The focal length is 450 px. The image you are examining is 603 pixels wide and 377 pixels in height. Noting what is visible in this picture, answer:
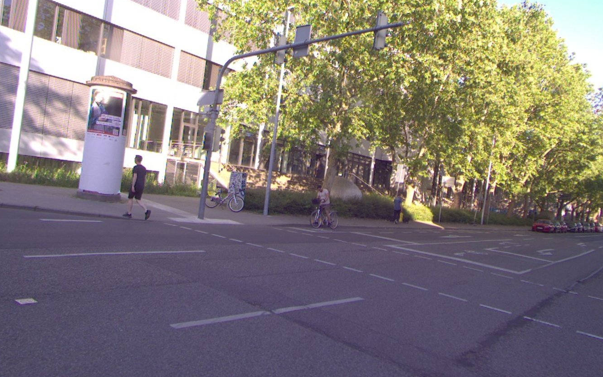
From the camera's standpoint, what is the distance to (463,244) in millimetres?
18340

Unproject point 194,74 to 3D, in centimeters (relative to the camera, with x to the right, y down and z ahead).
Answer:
(-741, -764, 3121)

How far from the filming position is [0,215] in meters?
10.3

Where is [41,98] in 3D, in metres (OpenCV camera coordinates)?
(-13.82, -4.61, 24.01)

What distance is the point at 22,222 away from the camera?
960cm

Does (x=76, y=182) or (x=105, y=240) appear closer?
(x=105, y=240)

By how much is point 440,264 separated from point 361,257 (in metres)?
2.22

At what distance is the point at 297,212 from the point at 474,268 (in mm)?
10905

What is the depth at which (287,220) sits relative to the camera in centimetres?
1830

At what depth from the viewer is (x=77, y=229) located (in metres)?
9.54

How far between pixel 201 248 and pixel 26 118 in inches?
770

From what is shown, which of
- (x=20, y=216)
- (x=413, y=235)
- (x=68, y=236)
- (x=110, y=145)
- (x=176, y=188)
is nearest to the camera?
(x=68, y=236)

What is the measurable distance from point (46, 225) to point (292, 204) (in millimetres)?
12173

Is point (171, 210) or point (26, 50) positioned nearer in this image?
point (171, 210)

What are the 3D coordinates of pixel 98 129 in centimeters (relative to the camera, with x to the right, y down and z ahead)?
(-695, -195, 1545)

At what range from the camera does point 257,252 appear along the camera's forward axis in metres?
9.58

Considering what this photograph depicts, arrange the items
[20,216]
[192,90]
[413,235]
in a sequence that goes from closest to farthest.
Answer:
[20,216] < [413,235] < [192,90]

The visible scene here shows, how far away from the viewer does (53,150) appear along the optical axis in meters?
24.6

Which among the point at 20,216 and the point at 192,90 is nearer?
the point at 20,216

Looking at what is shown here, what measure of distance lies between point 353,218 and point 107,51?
17.2 m

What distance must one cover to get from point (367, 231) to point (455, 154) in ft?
55.7

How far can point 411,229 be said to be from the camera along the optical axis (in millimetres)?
23958

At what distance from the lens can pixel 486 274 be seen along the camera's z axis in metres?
10.8
